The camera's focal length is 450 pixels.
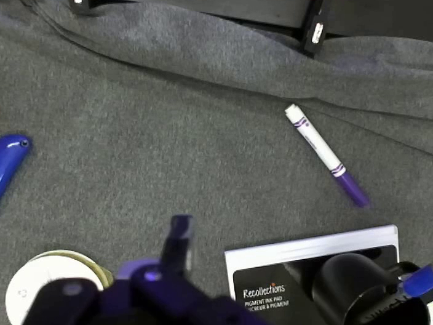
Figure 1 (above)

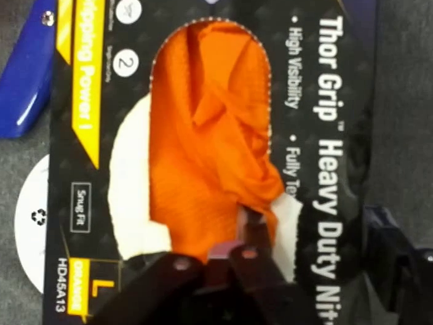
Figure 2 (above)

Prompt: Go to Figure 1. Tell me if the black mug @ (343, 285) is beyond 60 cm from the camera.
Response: No

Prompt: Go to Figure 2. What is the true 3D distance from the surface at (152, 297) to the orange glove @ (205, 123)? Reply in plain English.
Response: Somewhere around 9.3 cm.

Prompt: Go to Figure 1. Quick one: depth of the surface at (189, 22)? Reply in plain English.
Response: 45.2 cm or so.

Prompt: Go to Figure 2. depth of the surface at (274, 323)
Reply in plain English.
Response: The depth is 8.8 cm.

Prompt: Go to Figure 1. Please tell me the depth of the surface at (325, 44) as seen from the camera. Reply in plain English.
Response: About 46.8 cm from the camera.

